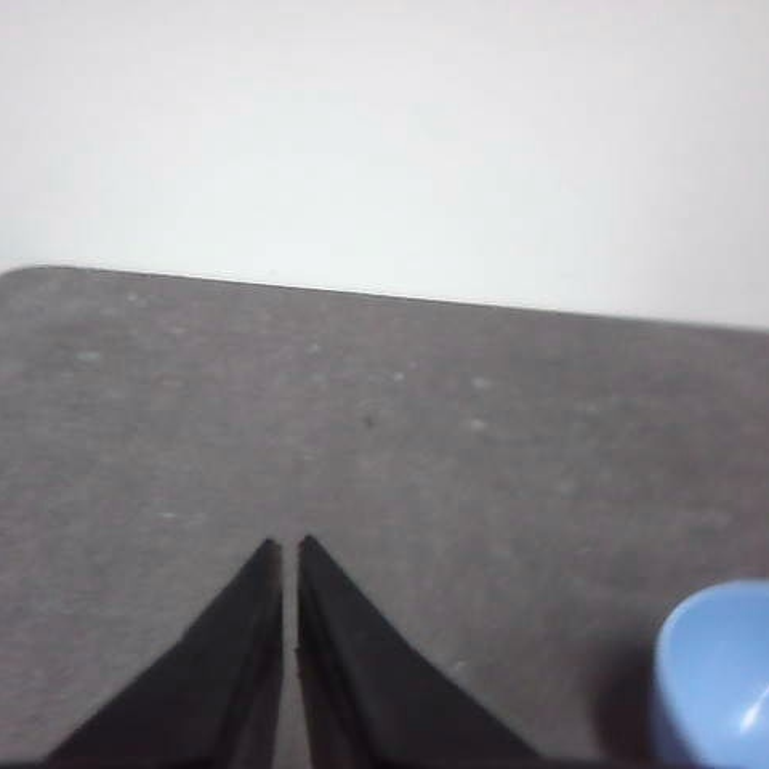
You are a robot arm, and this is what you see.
* **the blue bowl at (721, 673) side relative to gripper (left/right):** right
* **fingertips to the blue bowl at (721, 673) along approach axis (millimeters):** 117
